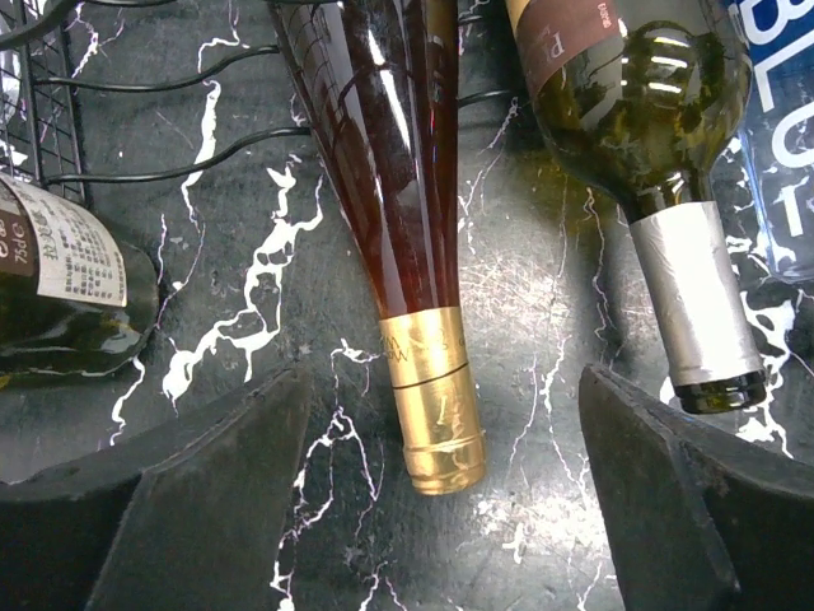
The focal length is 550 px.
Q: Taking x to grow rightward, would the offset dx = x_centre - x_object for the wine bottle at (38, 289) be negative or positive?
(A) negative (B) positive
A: (B) positive
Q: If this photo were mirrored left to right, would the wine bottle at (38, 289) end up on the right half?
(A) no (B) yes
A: (B) yes
